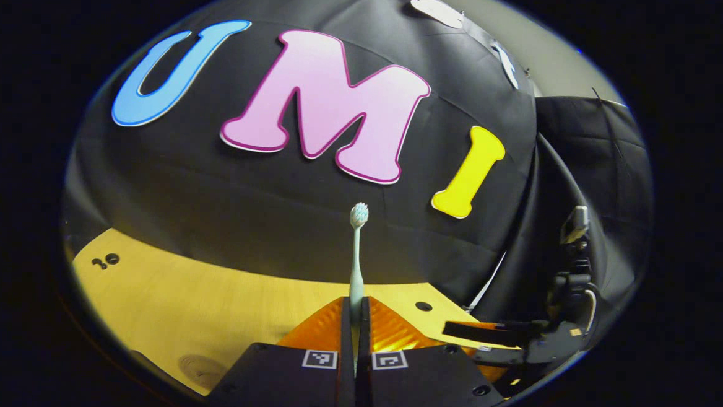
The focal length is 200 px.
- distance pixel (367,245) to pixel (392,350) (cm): 41.2
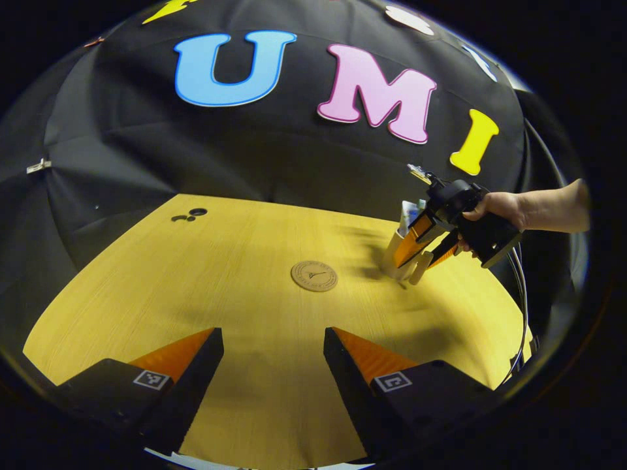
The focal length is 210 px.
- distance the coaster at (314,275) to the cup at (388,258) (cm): 17.3
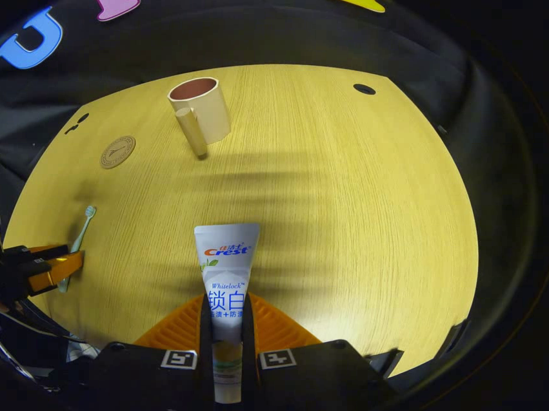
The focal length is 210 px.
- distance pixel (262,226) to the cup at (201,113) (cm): 19.3
